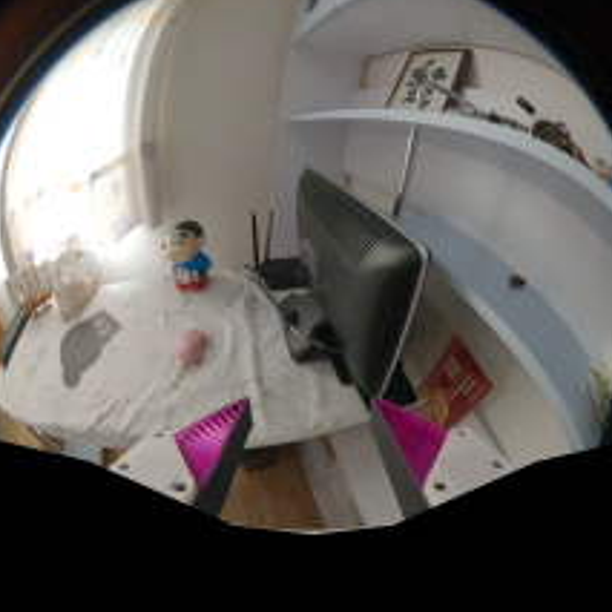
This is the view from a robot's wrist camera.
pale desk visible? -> yes
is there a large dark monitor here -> yes
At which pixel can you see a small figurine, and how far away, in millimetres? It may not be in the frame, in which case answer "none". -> x=191, y=260, 698 mm
